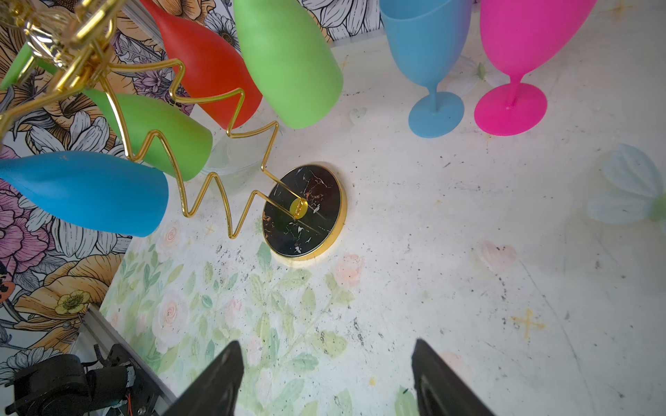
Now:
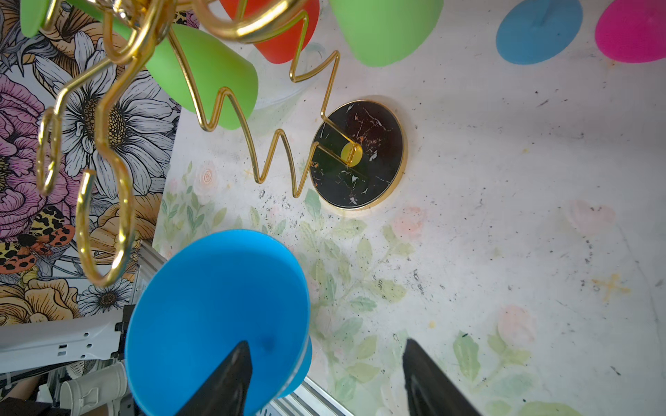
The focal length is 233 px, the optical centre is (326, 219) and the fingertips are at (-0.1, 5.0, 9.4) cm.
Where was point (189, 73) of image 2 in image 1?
[120, 113]
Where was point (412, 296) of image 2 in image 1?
[353, 348]
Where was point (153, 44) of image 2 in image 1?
[82, 85]
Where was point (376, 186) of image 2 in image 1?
[318, 235]
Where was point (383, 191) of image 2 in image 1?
[324, 239]
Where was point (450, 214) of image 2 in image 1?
[384, 260]
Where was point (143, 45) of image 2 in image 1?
[68, 81]
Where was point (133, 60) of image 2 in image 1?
[57, 89]
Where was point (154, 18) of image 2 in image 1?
[79, 63]
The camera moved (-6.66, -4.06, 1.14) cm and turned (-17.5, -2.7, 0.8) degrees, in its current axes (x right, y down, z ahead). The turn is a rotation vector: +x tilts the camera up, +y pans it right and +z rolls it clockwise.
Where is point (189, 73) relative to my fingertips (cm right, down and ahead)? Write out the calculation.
Same point in image 1: (120, 113)
Lens distortion: small
Without the rotation = (120, 113) rotated by (17.5, 2.7, -0.8) degrees = (96, 21)
Disparity in x = 96 − 189 = -93 px
Pixels from centre = 96 − 326 = -230 px
Depth = (focal length × move right − pixels from centre × move ahead) / disparity = (233 × (-6.66) − (-230) × 1.14) / (-93) = (-1551.78 − (-262.2)) / (-93) = -1289.58 / (-93) = 13.9 cm
Right of the camera ≈ -8.2 cm
Down from the camera ≈ -8.2 cm
Offset = (right, down, depth) − fingertips = (-8.2, -8.2, 13.9) − (-0.1, 5.0, 9.4) = (-8.1, -13.2, 4.5) cm
Would the fingertips close on that exact spot? no
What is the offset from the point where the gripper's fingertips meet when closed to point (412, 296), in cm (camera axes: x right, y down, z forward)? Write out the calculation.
Same point in image 1: (353, 348)
Lens distortion: small
Without the rotation = (353, 348) rotated by (17.5, 2.7, -0.8) degrees = (362, 266)
Disparity in x = 362 − 412 = -50 px
Pixels from centre = 362 − 326 = 36 px
Depth = (focal length × move right − pixels from centre × move ahead) / disparity = (233 × (-6.66) − 36 × 1.14) / (-50) = (-1551.78 − 41.04) / (-50) = -1592.82 / (-50) = 31.9 cm
Right of the camera ≈ 11.7 cm
Down from the camera ≈ 9.8 cm
Offset = (right, down, depth) − fingertips = (11.7, 9.8, 31.9) − (-0.1, 5.0, 9.4) = (11.8, 4.8, 22.5) cm
Would the fingertips close on that exact spot? no
